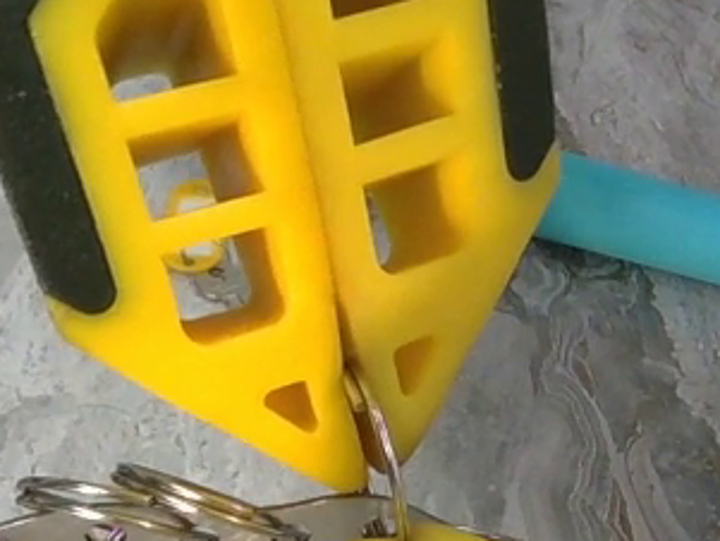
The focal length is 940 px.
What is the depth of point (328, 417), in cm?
9.4
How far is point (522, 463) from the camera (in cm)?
28.3
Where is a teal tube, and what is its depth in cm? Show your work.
Position in the image: (635, 216)
Endpoints: (682, 273), (704, 192)
Span in the image = √((704 − 682)² + (273 − 192)²) = 84 px
Physical span ≈ 3.0 cm
Distance from the camera = focal length × physical span ÷ span in the image = 940 × 3.0 ÷ 84 = 33.6 cm
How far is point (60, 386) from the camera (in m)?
0.277
